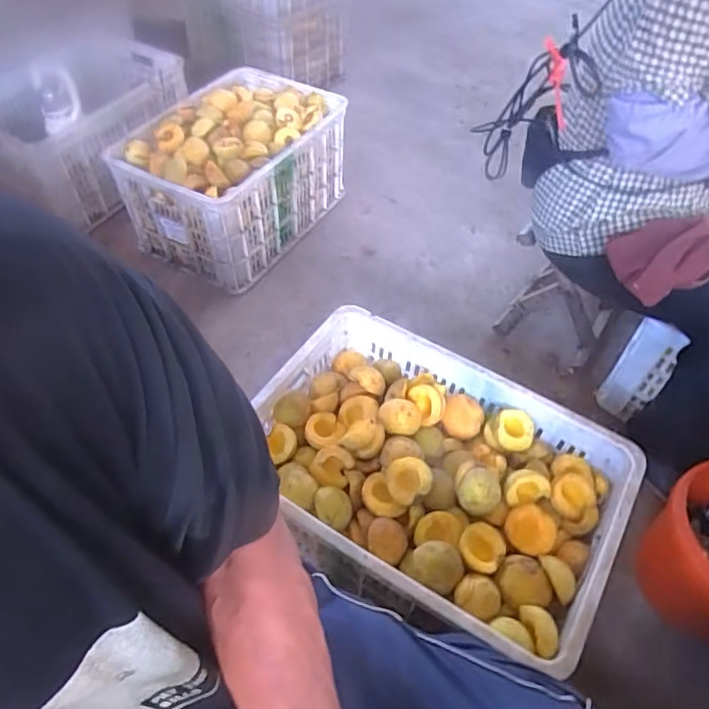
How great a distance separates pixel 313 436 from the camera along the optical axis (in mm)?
839

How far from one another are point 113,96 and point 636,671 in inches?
69.41

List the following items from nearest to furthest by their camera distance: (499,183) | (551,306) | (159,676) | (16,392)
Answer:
(16,392) < (159,676) < (551,306) < (499,183)

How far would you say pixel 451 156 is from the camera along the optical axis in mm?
1686

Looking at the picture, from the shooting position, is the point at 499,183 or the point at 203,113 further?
the point at 499,183

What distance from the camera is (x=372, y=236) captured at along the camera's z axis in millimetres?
1467

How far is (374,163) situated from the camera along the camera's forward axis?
1640 millimetres

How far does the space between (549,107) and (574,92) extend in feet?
0.33

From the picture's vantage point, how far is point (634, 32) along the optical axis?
27.89 inches

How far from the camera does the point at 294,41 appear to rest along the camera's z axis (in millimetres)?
1705

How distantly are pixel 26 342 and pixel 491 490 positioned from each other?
0.67 m

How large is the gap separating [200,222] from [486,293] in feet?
2.27

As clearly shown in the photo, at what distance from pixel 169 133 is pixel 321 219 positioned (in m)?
0.44

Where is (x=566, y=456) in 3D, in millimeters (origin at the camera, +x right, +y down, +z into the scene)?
(333, 160, 857)

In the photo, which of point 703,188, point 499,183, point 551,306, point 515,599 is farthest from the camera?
point 499,183

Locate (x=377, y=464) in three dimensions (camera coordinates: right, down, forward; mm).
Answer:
(34, 162, 808)

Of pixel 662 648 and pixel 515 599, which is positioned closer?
pixel 515 599

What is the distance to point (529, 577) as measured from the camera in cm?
70.7

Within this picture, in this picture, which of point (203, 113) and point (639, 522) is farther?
point (203, 113)

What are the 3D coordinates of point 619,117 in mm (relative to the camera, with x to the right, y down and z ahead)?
(365, -327, 751)

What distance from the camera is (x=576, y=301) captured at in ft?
3.87

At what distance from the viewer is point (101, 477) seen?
0.24 meters

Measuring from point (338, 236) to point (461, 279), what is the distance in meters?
0.35
